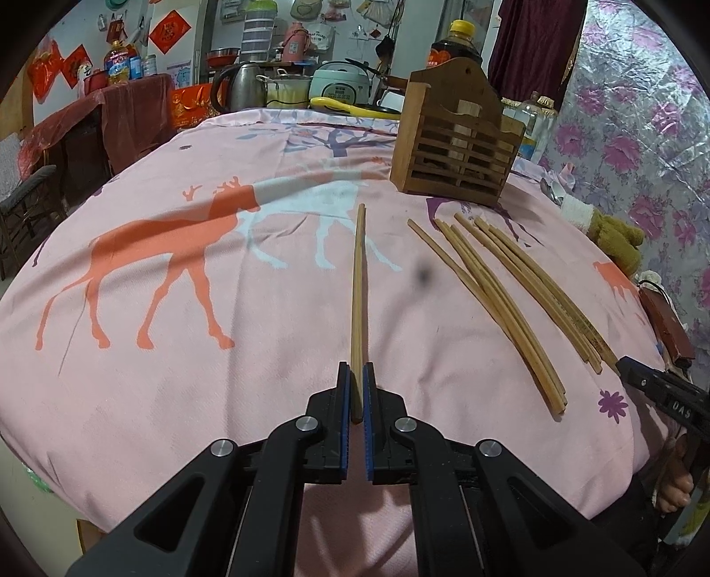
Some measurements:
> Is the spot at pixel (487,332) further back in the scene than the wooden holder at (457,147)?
No
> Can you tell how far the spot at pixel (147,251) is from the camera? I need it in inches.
6.5 inches
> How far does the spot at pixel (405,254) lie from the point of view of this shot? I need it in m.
0.215 metres
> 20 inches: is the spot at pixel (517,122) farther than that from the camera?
No
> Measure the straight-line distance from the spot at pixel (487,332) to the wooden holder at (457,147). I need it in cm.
21.9 centimetres
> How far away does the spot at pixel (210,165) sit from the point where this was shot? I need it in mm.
291 millimetres
